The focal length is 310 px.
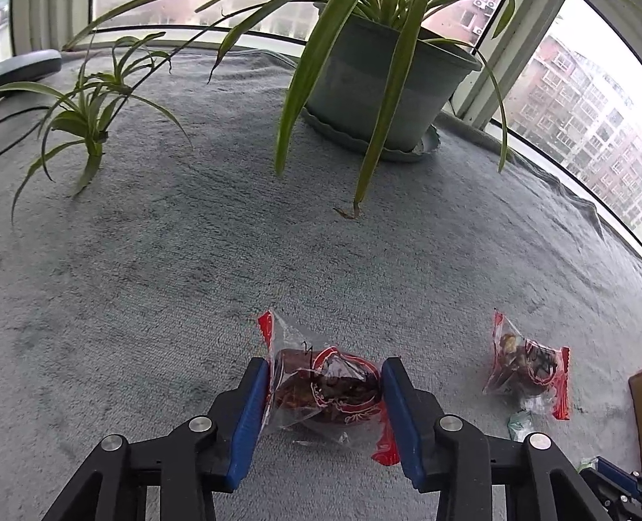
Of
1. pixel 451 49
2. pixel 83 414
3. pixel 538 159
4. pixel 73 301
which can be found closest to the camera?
pixel 83 414

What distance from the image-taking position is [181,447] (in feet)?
0.194

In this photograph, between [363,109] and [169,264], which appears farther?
[363,109]

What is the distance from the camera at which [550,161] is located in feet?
1.349

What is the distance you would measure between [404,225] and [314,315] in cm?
10.4

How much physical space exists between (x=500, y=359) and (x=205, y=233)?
0.187 meters

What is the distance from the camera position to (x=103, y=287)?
0.445 ft

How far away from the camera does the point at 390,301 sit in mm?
178

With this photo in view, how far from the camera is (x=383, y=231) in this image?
0.210m

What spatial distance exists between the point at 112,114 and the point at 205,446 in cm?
21.3

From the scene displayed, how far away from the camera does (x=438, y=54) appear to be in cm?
17.2

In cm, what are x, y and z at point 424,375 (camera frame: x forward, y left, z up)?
(15.5, -5.7, -6.3)

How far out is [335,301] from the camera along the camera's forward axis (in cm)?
16.8

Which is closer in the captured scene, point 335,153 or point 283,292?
point 283,292

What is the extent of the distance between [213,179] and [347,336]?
136 mm

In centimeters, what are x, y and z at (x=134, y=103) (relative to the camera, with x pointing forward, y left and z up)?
(23.6, 18.4, 16.0)

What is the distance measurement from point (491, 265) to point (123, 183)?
28.4cm

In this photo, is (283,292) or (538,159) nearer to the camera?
(283,292)

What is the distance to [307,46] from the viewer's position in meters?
0.129

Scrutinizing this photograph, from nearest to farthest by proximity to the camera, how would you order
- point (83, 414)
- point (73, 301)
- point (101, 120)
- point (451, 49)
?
point (83, 414) < point (73, 301) < point (101, 120) < point (451, 49)

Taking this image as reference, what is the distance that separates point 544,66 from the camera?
300 mm

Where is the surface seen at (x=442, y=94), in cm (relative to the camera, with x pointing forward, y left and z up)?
(21.6, -9.8, 13.9)

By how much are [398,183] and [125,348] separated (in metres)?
0.230
